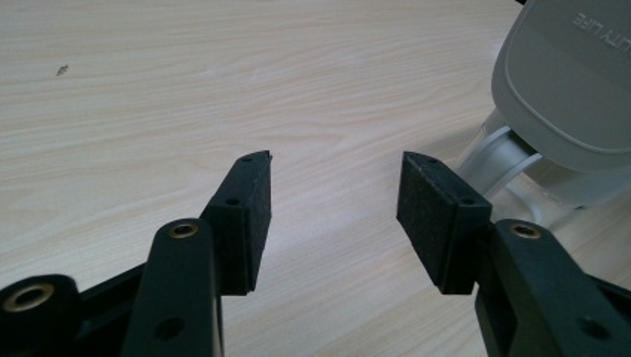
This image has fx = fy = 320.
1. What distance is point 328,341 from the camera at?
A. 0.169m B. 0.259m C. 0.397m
A
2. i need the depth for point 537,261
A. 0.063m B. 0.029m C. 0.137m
A
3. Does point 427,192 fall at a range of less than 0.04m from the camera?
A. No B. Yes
A
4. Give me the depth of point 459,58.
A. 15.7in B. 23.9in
A
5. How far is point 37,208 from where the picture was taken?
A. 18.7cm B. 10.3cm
A
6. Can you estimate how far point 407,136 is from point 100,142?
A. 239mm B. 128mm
A
